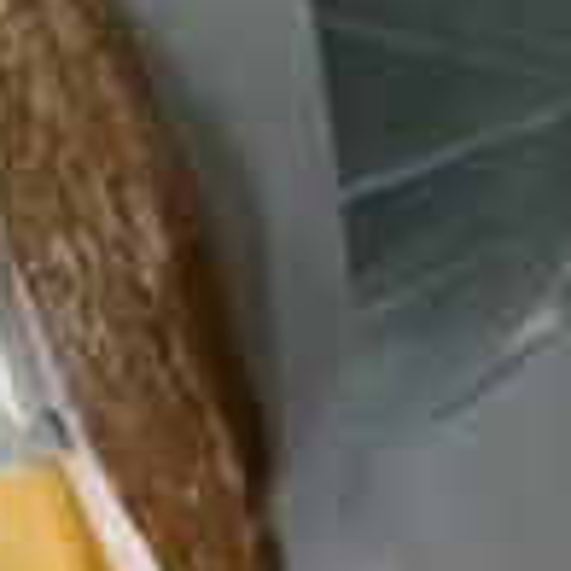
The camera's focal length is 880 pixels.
Q1. I need to know which of the cheese square near (26, 556) and the patty near (125, 300) is farther from the camera. Tell me briefly.
A1. Farther: the cheese square

Q2. I need to know which of pixel (177, 568) and pixel (177, 201) is farther from the camera. Tell me briefly.
A2. Farther: pixel (177, 568)

Q3. I need to know which of pixel (544, 311) and pixel (183, 84) is farther from the camera. Tell me briefly.
A3. Farther: pixel (544, 311)

Q4. What depth does the camera see pixel (224, 61) at? Tell me briefly.
A4. Around 74 millimetres.

Q5. What is the distance between the camera and pixel (235, 113)? Tell me briefly.
A5. Around 75 millimetres.

Q6. How far away from the viewer does pixel (241, 37) sit? Tell me briefly.
A6. 74 millimetres, roughly.

